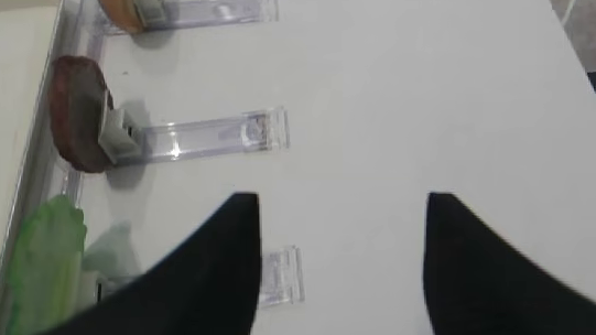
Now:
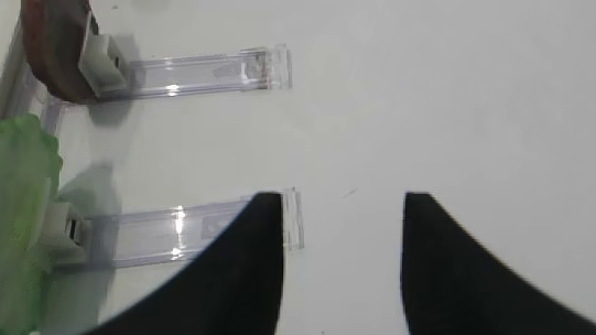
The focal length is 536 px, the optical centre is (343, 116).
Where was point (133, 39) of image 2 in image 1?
[144, 104]
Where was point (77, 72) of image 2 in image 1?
[97, 146]
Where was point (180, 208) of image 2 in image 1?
hidden
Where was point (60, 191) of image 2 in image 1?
[84, 255]
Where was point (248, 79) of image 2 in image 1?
[250, 141]
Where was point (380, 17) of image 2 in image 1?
[368, 76]
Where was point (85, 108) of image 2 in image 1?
[103, 174]
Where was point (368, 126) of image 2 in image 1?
[359, 183]
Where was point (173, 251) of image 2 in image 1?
hidden
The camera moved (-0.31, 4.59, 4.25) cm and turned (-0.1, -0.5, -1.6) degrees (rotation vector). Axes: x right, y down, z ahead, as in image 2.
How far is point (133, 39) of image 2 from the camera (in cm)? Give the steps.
Same point in image 1: (144, 104)
Lens distortion: small
With the camera's turn undone = (144, 104) rotated by (0.1, 0.5, 1.6) degrees = (150, 98)
Shift in y = 98 - 39 = 59 px
Pixels from centre = 98 - 116 = -18 px
Depth = (focal length * move down - pixels from centre * move ahead) / shift = (536 * 4.59 - (-18) * 4.25) / 59 = (2460.24 - (-76.5)) / 59 = 2536.74 / 59 = 43.0 cm
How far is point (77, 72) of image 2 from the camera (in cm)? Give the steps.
Same point in image 1: (97, 146)
Lens distortion: small
With the camera's turn undone = (97, 146) rotated by (0.1, 0.5, 1.6) degrees = (102, 138)
Shift in y = 138 - 72 = 66 px
Pixels from centre = 138 - 116 = 22 px
Depth = (focal length * move down - pixels from centre * move ahead) / shift = (536 * 4.59 - 22 * 4.25) / 66 = (2460.24 - 93.5) / 66 = 2366.74 / 66 = 35.9 cm
